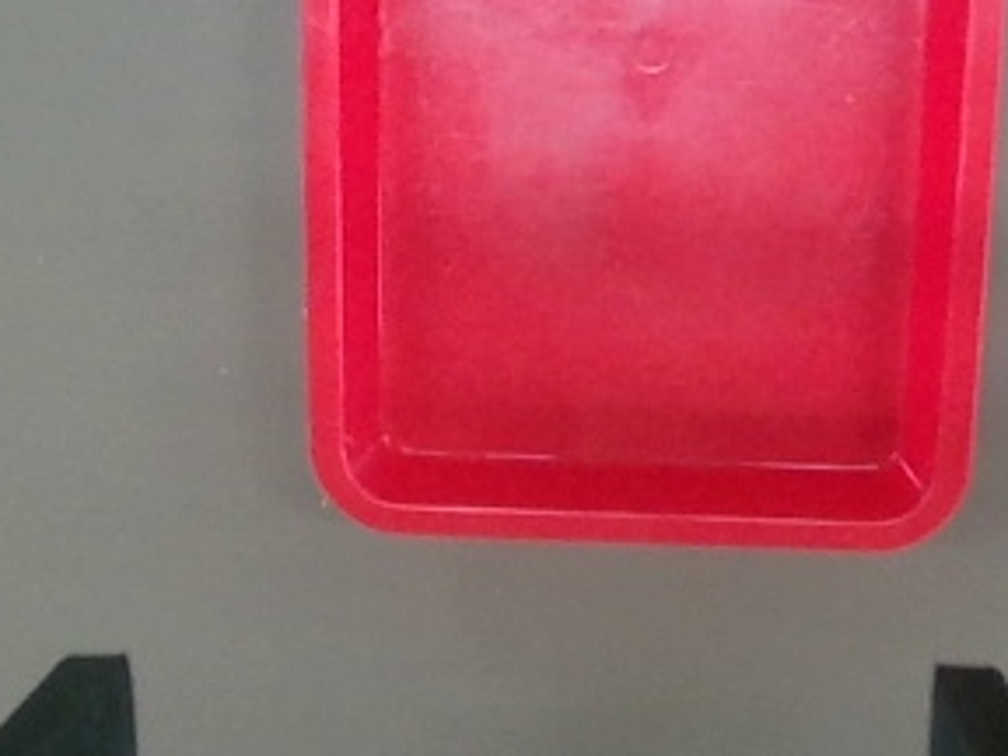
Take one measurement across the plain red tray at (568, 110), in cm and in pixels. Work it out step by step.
Real size ≈ 26.2 cm
Endpoints: (304, 106), (994, 117)
Size in pixels = √((994 − 304)² + (117 − 106)²) = 690 px
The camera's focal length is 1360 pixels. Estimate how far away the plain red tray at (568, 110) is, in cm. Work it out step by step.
Distance = focal length × real size / size in pixels = 1360 × 26.2 / 690 = 51.6 cm
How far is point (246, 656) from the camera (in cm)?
59.2
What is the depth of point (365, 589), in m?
0.584
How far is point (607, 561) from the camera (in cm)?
57.8
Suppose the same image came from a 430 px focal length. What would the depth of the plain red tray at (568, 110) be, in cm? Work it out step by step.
Distance = focal length × real size / size in pixels = 430 × 26.2 / 690 = 16.3 cm
